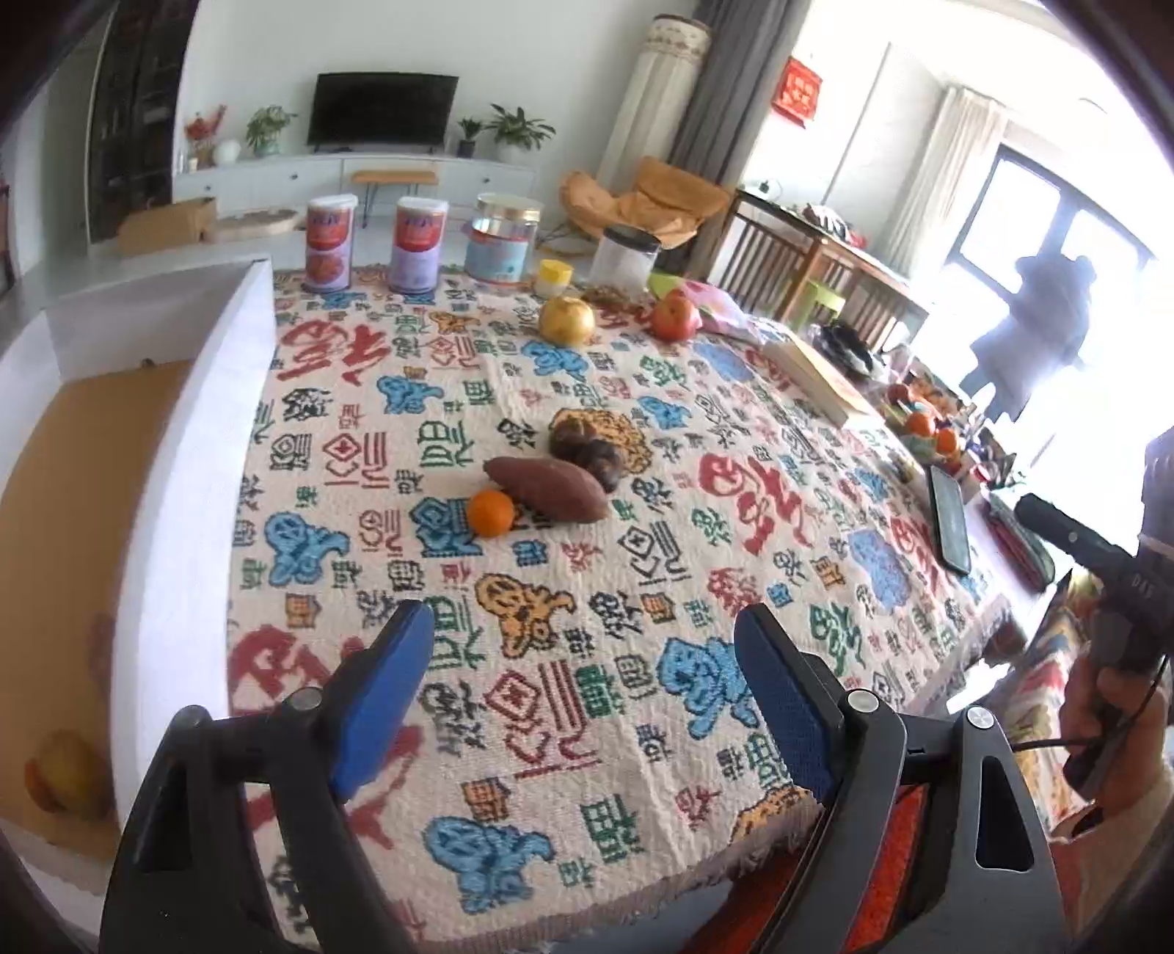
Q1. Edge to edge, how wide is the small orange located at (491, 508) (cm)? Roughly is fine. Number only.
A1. 3

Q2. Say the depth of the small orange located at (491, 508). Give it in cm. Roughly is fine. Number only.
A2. 29

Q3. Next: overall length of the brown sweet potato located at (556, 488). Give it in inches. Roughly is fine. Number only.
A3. 3

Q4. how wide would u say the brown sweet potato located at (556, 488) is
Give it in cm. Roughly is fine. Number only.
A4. 4

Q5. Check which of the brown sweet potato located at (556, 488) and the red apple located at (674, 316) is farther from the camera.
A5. red apple

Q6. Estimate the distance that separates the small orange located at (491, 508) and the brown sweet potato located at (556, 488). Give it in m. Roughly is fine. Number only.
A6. 0.05

